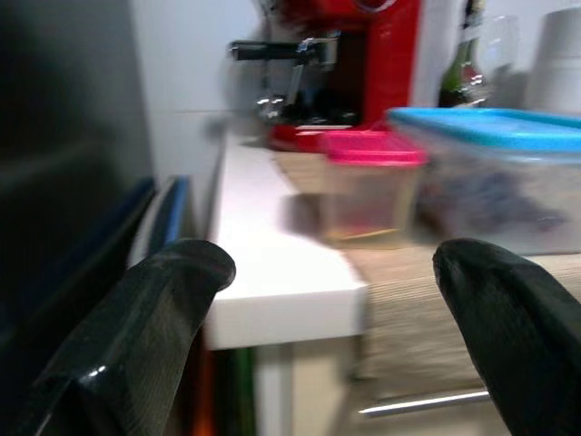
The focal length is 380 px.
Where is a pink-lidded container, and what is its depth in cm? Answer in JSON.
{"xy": [374, 167], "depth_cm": 23.3}
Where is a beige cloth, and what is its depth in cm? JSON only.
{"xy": [412, 342], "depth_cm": 23.1}
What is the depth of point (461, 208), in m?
0.23
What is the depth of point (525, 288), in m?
0.07
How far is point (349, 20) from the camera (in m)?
0.48
